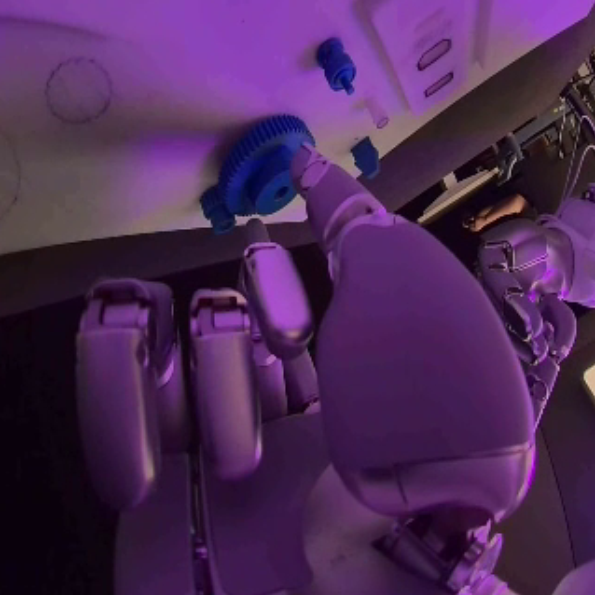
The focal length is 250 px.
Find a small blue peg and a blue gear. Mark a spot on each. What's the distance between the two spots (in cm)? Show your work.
Small blue peg: at (334, 64), depth ≈ 9.4 cm
Blue gear: at (265, 165), depth ≈ 12.7 cm
Offset in the image plane ≈ 4.4 cm
Depth offset = 12.7 - 9.4 = 3.3 cm
Total distance = √(offset in the image plane² + depth offset²) = √(4.4² + 3.3²) = 5.5 cm
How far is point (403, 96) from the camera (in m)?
0.156
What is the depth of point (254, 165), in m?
0.125
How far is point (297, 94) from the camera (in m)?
0.115
